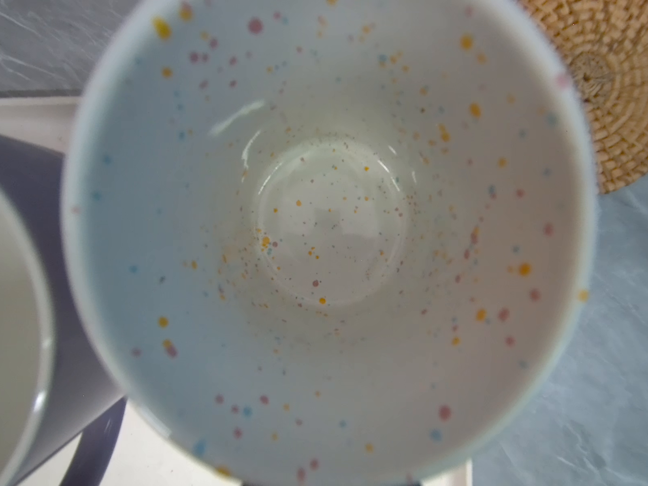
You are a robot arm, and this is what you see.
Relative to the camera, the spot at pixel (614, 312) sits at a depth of 0.144 meters.
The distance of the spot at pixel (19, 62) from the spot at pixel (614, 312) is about 0.333 meters.
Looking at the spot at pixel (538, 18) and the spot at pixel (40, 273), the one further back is the spot at pixel (538, 18).
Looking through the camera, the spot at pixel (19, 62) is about 0.140 meters away.
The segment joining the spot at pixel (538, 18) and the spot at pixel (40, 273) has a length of 0.210 meters.
